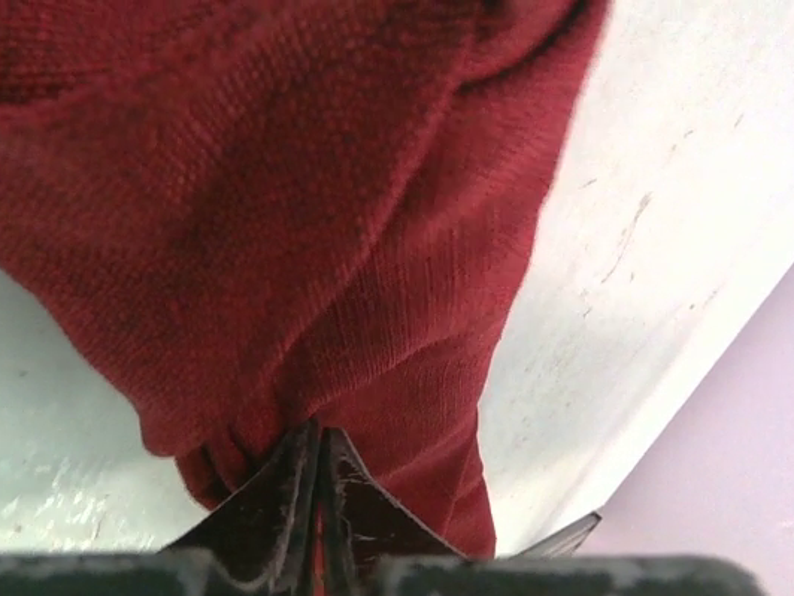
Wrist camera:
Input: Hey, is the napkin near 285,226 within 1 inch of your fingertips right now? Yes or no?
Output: no
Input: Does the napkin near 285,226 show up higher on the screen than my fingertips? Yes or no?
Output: yes
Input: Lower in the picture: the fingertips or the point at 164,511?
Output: the point at 164,511
